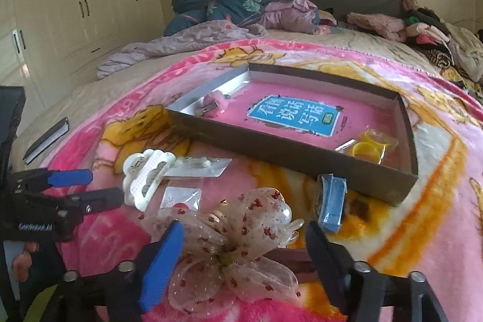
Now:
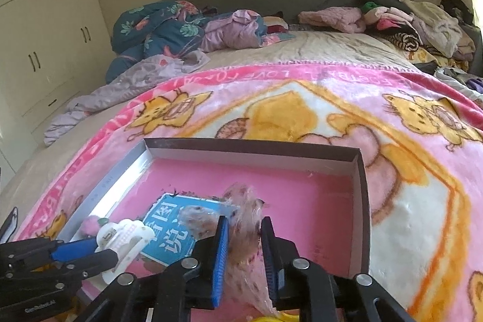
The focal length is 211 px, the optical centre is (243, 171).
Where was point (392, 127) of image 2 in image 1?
[417, 99]
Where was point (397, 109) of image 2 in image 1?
[422, 93]
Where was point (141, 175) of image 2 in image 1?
[243, 85]
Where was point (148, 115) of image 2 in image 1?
[230, 58]
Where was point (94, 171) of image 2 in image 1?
[187, 82]
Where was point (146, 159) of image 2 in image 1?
[245, 78]
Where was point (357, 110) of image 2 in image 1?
[394, 85]
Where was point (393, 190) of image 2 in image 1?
[417, 122]
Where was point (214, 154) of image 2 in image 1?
[306, 80]
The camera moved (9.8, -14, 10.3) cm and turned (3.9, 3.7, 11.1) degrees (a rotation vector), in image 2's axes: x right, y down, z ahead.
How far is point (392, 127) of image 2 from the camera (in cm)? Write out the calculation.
Same point in image 1: (417, 99)
Lens distortion: too large to triangulate
Depth by eye ≈ 26.1 cm
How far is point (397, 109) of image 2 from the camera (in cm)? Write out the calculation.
Same point in image 1: (422, 93)
Lens distortion: too large to triangulate
Depth by eye ≈ 30.1 cm
